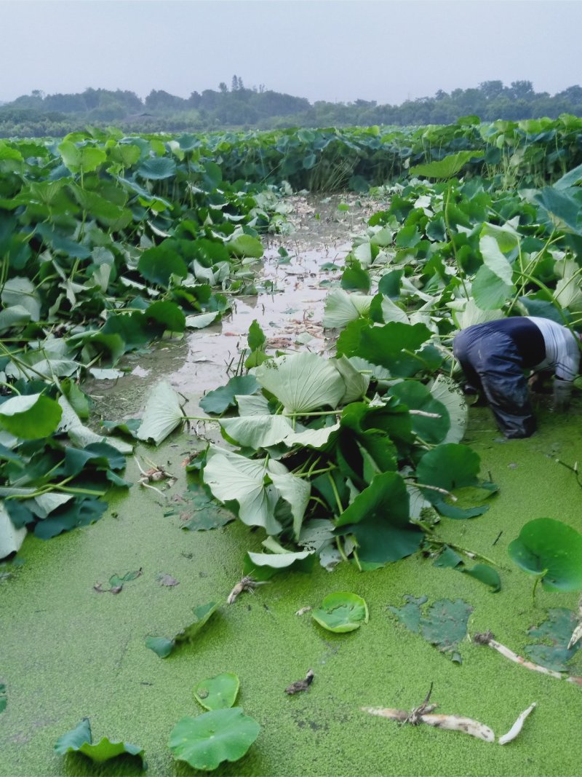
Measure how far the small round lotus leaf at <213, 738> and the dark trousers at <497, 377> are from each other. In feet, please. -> 8.4 feet.
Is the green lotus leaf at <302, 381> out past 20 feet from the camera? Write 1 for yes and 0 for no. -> 0
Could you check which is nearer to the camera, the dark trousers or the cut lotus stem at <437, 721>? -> The cut lotus stem.
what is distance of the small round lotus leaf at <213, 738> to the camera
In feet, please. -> 10.2 feet.
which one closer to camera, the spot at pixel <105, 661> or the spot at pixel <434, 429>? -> The spot at pixel <105, 661>.
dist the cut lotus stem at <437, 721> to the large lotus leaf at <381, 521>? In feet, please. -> 3.4 feet.
